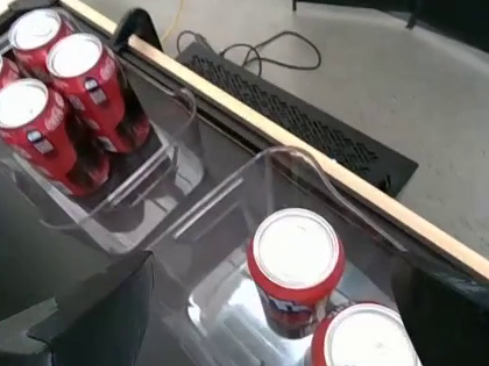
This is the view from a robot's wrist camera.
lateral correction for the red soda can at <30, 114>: left
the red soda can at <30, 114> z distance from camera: 32.7 cm
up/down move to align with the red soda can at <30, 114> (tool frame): up by 1.5 cm
